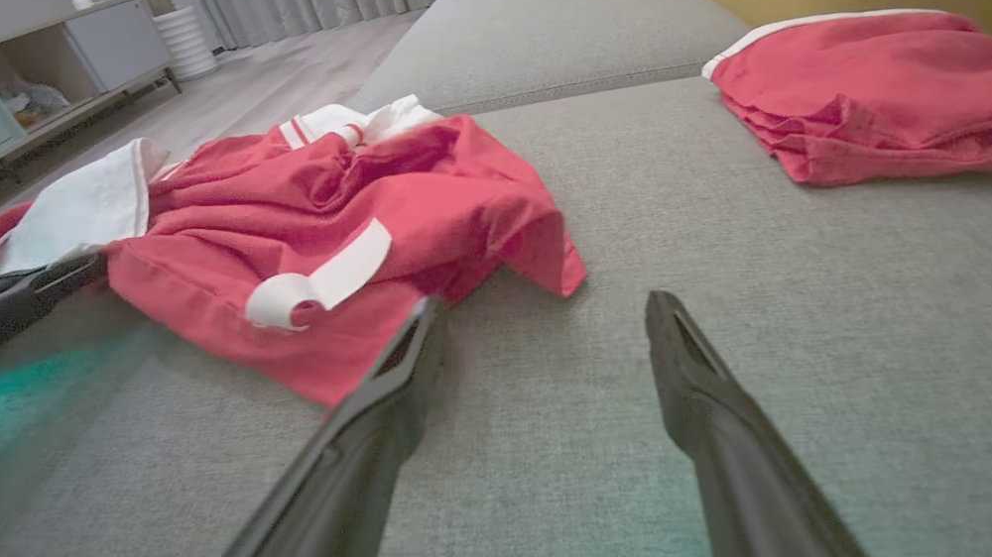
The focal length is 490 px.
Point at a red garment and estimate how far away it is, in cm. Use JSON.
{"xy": [263, 205], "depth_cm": 23.7}
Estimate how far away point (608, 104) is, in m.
0.365
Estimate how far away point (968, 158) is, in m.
0.206
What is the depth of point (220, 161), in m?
0.283
